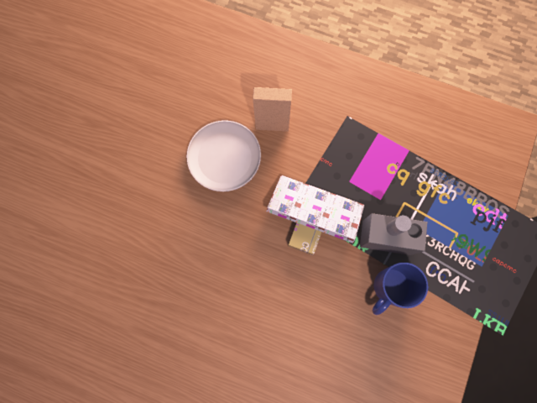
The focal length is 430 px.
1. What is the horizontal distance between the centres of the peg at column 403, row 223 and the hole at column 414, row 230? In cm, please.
3.5 cm
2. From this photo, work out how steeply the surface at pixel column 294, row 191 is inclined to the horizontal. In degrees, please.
23°
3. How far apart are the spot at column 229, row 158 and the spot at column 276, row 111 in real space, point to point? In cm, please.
13.8 cm
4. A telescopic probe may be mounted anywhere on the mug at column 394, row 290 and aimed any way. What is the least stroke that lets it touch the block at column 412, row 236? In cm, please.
2.5 cm
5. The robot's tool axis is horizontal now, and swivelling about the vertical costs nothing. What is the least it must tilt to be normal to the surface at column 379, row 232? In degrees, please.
90°
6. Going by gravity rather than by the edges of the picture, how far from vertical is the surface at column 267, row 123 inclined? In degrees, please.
0°
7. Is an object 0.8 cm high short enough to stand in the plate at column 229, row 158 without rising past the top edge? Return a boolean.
true
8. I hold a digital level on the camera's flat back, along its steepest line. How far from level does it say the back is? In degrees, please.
12°
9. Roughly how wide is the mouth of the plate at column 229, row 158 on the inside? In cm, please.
13.5 cm
